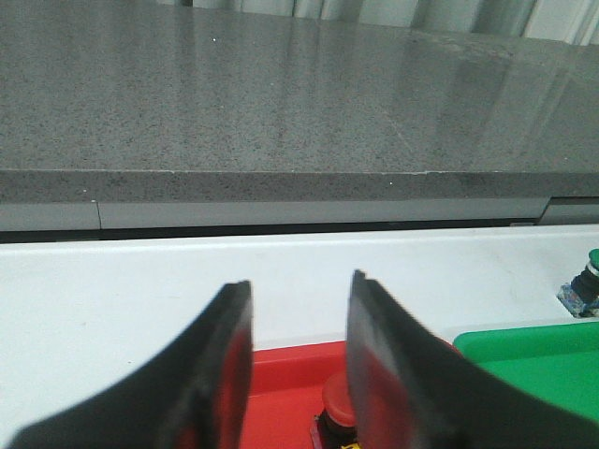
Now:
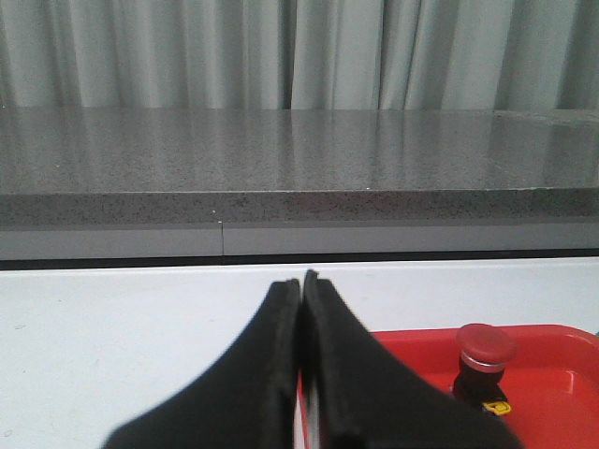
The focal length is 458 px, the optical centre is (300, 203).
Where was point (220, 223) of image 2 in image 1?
[94, 202]
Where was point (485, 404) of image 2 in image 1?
[342, 447]
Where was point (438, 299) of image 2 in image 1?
[323, 287]
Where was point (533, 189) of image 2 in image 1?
[426, 173]
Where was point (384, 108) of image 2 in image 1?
[299, 16]
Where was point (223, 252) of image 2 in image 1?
[100, 226]
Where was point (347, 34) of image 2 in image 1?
out of view
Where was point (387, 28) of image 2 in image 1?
out of view
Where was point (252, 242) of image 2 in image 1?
[134, 217]
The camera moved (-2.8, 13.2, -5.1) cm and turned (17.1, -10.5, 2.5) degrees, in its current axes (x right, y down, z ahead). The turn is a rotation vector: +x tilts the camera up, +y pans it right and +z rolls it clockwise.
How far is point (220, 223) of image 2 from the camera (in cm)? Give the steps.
In image 1: (94, 202)
Lens distortion: small
Corrected for the turn = (94, 202) rotated by (-17.1, 10.5, -2.5) degrees = (185, 346)
Parallax in y = 346 - 223 = 123 px
Pixels from centre = 346 - 203 = 143 px
Depth = (focal length × move down - pixels from centre × move ahead) / parallax = (458 × 13.2 - 143 × (-5.1)) / 123 = (6045.6 - (-729.3)) / 123 = 6774.9 / 123 = 55.1 cm
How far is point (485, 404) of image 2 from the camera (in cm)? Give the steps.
In image 1: (342, 447)
Lens distortion: small
Corrected for the turn = (342, 447) rotated by (-17.1, 10.5, -2.5) degrees = (470, 676)
Parallax in y = 676 - 404 = 272 px
Pixels from centre = 676 - 203 = 473 px
Depth = (focal length × move down - pixels from centre × move ahead) / parallax = (458 × 13.2 - 473 × (-5.1)) / 272 = (6045.6 - (-2412.3)) / 272 = 8457.9 / 272 = 31.1 cm
